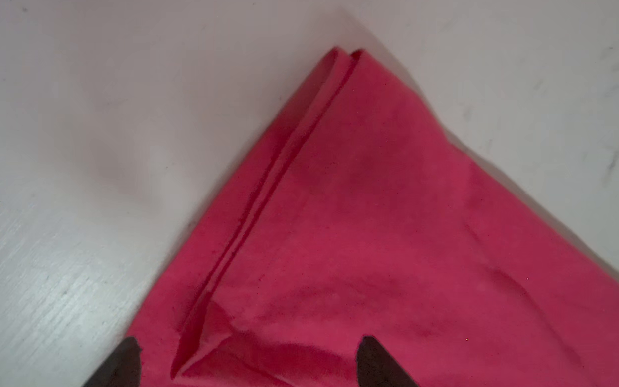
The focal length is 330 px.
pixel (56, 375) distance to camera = 123mm
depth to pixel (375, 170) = 150mm
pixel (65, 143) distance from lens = 110mm
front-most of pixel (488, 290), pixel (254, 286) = pixel (254, 286)
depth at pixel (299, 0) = 131mm
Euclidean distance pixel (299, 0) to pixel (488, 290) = 149mm
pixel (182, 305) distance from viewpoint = 134mm
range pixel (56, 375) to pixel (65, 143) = 88mm
